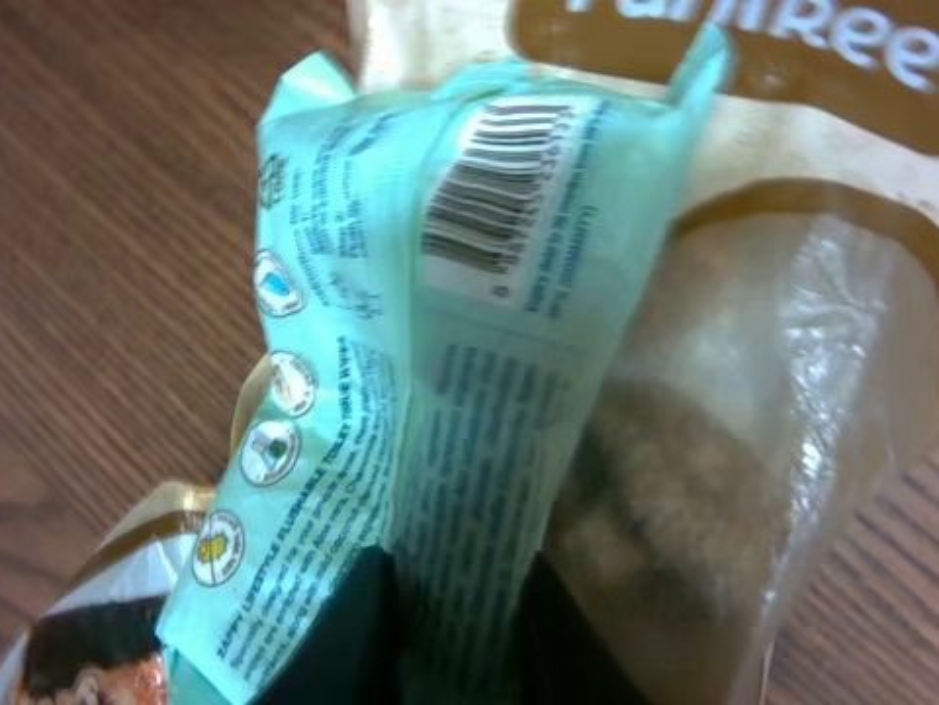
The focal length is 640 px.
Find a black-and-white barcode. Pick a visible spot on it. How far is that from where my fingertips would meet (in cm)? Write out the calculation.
Where the fingertips would meet: pixel (470, 583), depth ≈ 9.5 cm
Black-and-white barcode: pixel (488, 202), depth ≈ 8.0 cm
Ahead = object depth - fingertip depth = 8.0 - 9.5 = -1.5 cm
Right of the fingertips ≈ 0.2 cm
Down from the fingertips ≈ -5.3 cm
Total distance = √(ahead² + right² + down²) = √((-1.5)² + 0.2² + (-5.3)²) = 5.5 cm
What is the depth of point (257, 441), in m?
0.11
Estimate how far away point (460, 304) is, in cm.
8.0
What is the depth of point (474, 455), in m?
0.08
